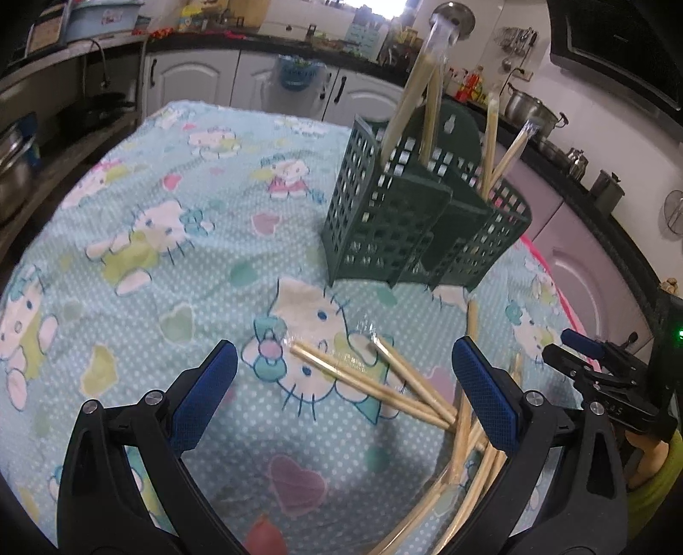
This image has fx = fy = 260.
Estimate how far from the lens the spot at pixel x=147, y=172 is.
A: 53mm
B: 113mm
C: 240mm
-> C
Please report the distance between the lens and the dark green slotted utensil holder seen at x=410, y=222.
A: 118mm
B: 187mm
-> B
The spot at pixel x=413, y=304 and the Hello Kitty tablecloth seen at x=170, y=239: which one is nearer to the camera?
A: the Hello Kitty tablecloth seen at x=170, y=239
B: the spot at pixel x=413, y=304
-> A
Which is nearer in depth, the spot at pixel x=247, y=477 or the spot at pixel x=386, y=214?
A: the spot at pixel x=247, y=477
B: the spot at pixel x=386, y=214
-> A
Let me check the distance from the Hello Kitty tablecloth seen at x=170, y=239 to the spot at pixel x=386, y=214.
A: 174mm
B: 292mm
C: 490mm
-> A
